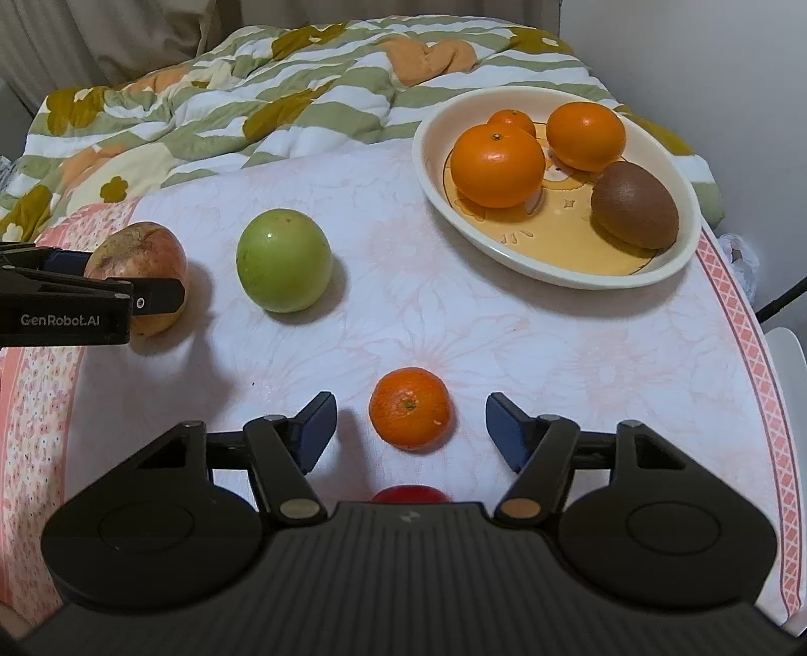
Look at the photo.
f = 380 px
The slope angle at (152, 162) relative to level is 32°.
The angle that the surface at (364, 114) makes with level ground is 38°.
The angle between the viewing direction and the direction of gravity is 27°.
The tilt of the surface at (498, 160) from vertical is 58°.
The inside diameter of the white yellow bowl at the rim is 18.9 centimeters.
